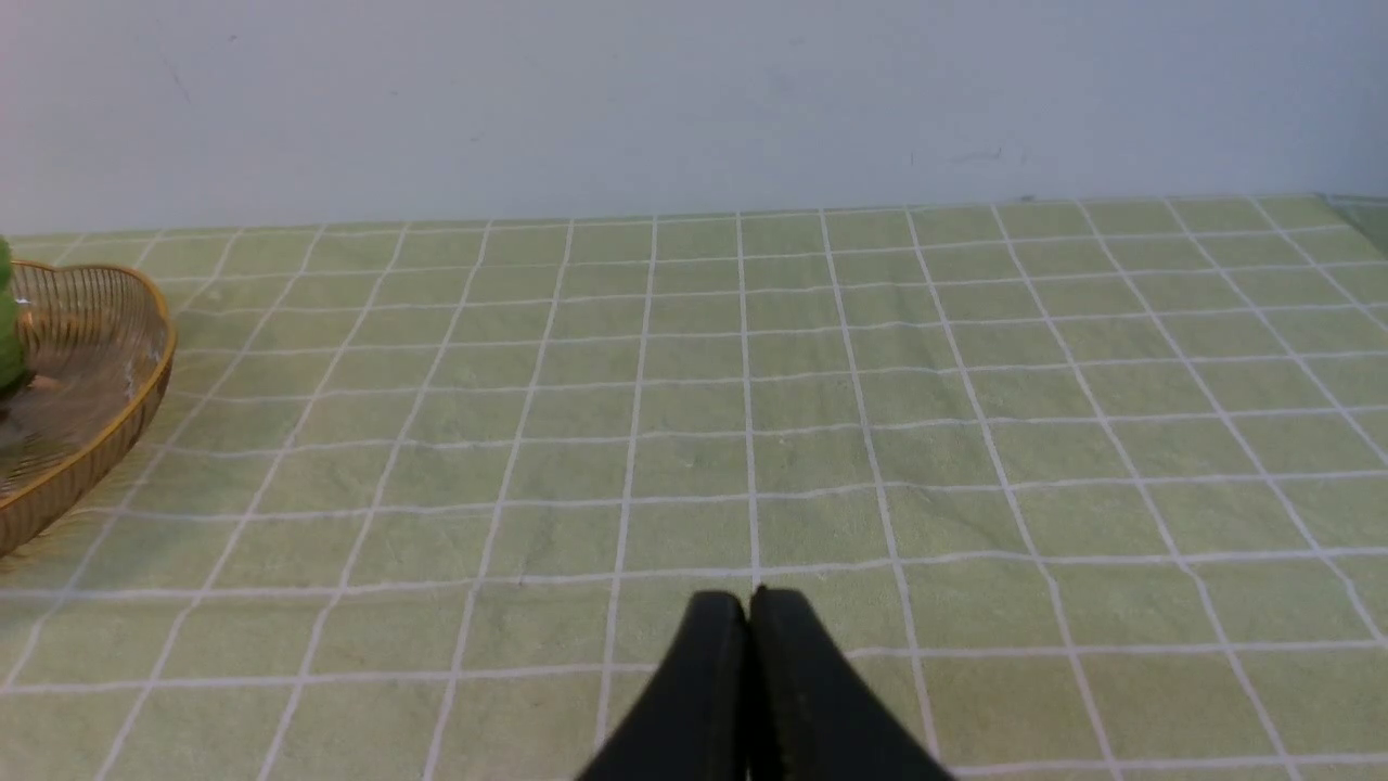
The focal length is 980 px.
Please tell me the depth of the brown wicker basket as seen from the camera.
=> 45.5 cm.
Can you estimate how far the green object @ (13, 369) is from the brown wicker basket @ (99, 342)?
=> 3.5 cm.
